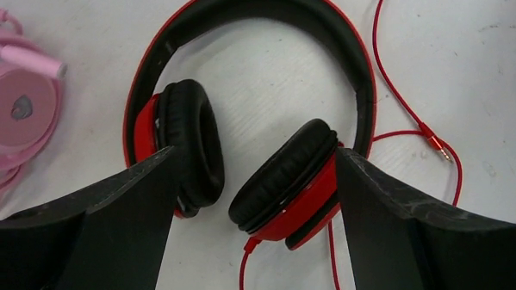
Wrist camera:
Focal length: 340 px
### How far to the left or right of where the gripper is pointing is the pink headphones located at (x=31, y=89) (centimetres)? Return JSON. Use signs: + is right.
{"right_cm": -16.3}

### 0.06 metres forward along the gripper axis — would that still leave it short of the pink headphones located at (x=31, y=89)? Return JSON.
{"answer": true}

